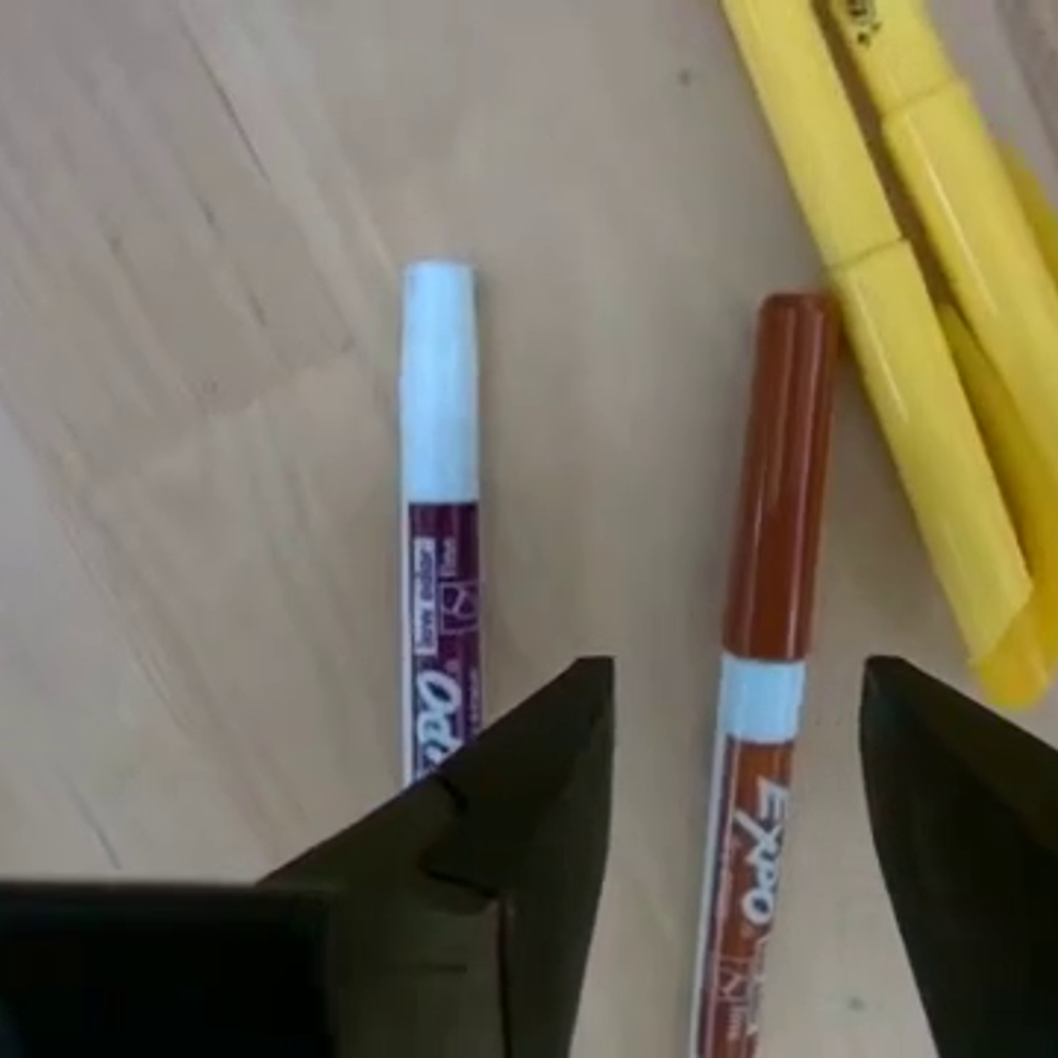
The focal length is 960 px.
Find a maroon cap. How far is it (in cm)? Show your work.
Pixel: (777, 504)
Edges: (763, 656), (801, 294)
Apparent size = √((801 - 763)² + (656 - 294)²) = 364 px
Physical size ≈ 4.5 cm
Depth = focal length × physical size / apparent size = 960 × 4.5 / 364 = 11.9 cm
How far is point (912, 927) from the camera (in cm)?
9.2
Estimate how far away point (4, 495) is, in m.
0.130
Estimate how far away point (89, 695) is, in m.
0.134
